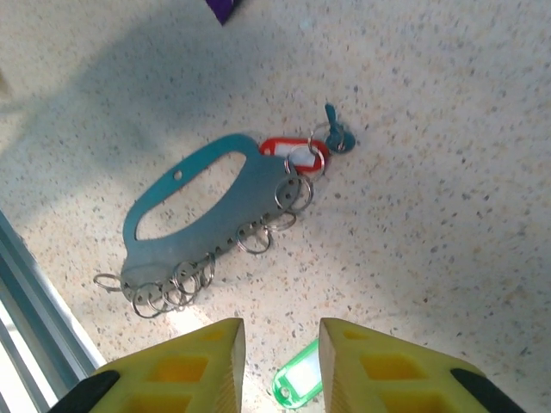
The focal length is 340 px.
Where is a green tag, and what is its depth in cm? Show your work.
Location: (295, 385)
Edges: (290, 361), (316, 393)
Size in the image = sqrt((316 - 290)^2 + (393 - 361)^2) = 41 px
Actual size: about 2.2 cm
Distance = focal length * actual size / size in the image = 340 * 2.2 / 41 = 18.2 cm
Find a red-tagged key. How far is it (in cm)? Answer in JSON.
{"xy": [306, 163], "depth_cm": 22.0}
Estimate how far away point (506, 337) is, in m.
0.163
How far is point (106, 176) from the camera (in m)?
0.279
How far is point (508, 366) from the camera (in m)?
0.160
